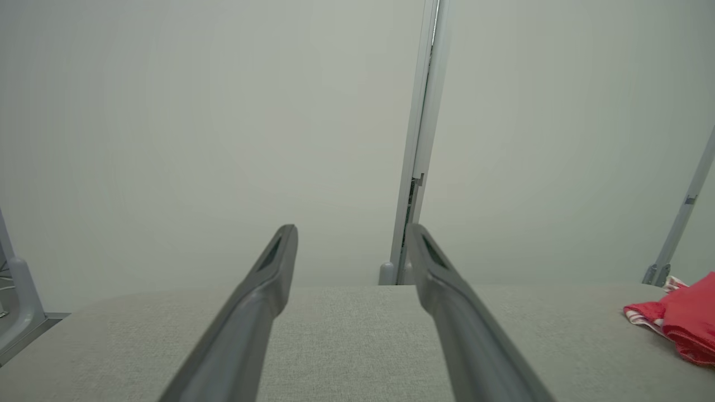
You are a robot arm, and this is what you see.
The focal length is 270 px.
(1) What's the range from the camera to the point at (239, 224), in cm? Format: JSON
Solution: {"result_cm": 67.5}
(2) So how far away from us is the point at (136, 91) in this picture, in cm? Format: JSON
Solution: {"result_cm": 55.4}
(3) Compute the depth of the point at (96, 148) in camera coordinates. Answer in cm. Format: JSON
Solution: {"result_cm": 57.0}
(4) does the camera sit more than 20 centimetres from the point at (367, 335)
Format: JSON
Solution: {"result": true}
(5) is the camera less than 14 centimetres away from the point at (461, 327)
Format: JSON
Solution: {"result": true}
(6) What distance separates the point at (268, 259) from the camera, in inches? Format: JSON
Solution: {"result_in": 3.4}
